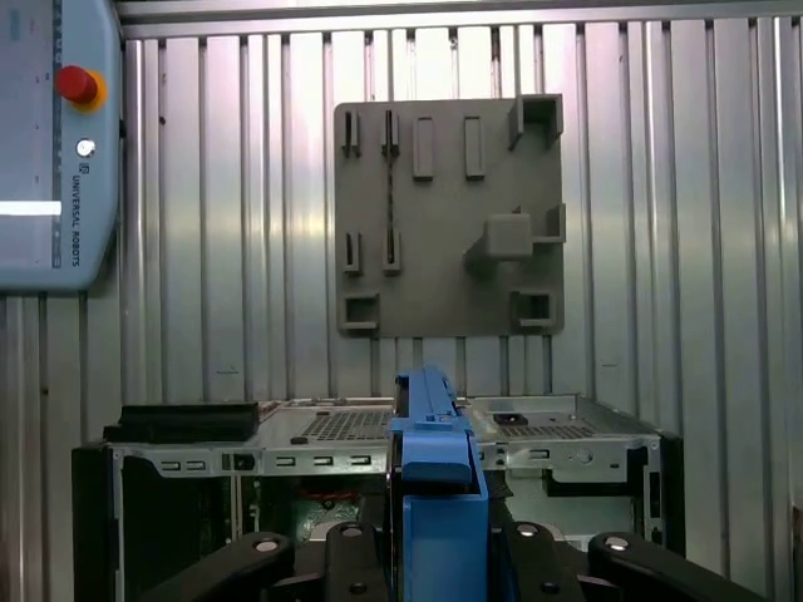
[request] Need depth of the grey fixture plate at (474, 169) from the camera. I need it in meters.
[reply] 0.444 meters, roughly.
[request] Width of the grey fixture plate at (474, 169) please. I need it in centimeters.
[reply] 20.1 centimeters, roughly.
